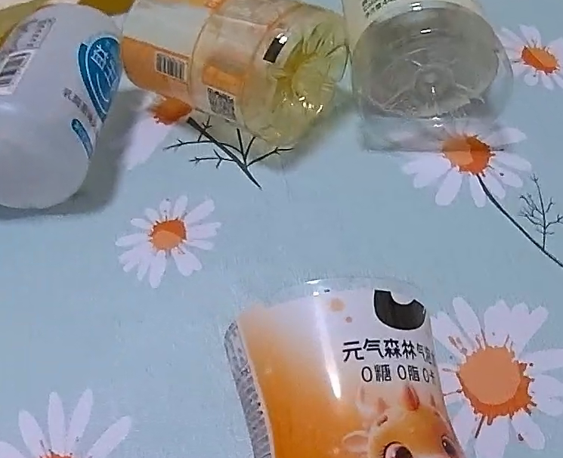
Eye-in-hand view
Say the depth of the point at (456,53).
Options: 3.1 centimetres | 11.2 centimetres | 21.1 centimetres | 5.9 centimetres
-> 21.1 centimetres
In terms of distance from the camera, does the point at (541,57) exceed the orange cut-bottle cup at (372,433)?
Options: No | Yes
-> Yes
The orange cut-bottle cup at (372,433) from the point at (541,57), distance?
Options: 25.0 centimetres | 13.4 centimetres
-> 25.0 centimetres
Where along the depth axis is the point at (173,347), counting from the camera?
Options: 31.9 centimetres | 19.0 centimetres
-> 19.0 centimetres
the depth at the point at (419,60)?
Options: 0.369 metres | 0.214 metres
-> 0.214 metres
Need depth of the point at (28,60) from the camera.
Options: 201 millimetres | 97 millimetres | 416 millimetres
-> 201 millimetres
